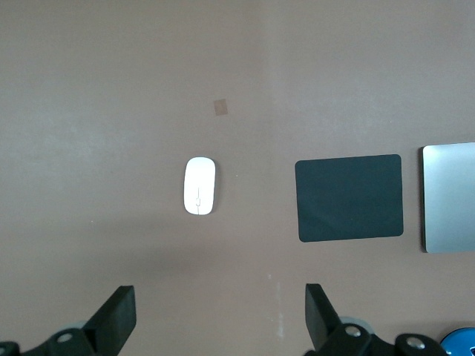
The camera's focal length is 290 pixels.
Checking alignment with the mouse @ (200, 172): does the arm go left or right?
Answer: left
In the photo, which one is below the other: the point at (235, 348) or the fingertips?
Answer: the point at (235, 348)
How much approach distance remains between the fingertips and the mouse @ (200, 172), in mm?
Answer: 401 millimetres
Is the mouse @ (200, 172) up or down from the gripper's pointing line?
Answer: up
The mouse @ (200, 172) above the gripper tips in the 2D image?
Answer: yes
